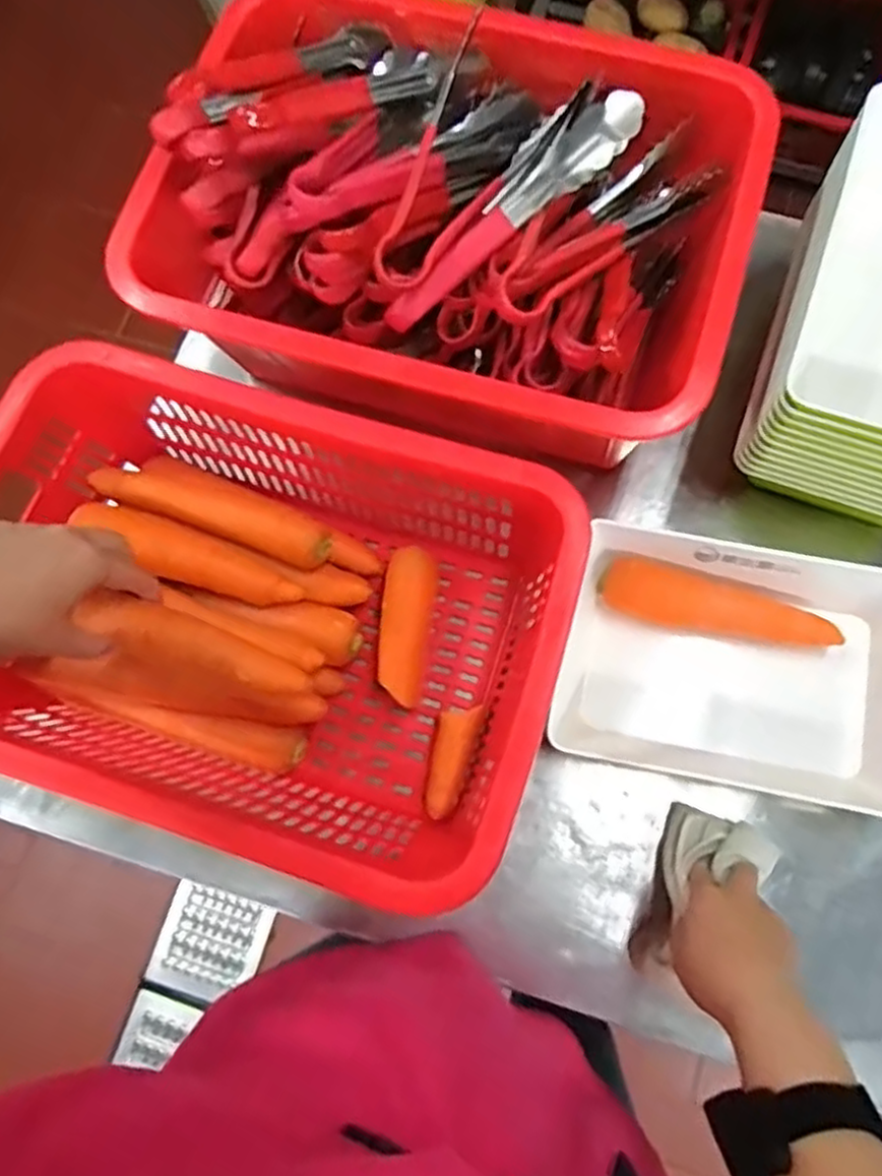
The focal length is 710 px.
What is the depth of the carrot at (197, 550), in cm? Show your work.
Edge pixels: (70, 516), (301, 600)
Real size ≈ 19.6 cm
Size in pixels = sqrt((301 - 70)^2 + (600 - 516)^2) = 246 px
Depth = focal length * real size / size in pixels = 710 * 19.6 / 246 = 56.6 cm
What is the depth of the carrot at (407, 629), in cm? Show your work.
Edge pixels: (415, 546), (396, 703)
Real size ≈ 13.7 cm
Size in pixels = sqrt((415 - 396)^2 + (703 - 546)^2) = 158 px
Depth = focal length * real size / size in pixels = 710 * 13.7 / 158 = 61.6 cm
